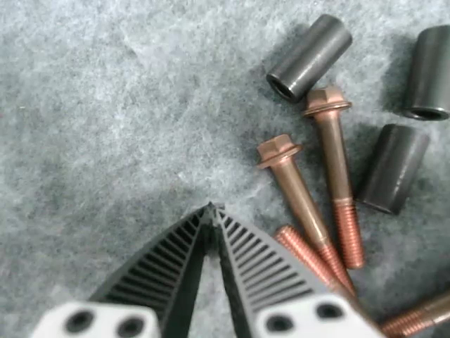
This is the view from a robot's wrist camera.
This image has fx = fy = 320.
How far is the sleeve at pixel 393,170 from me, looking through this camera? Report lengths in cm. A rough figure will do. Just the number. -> 12
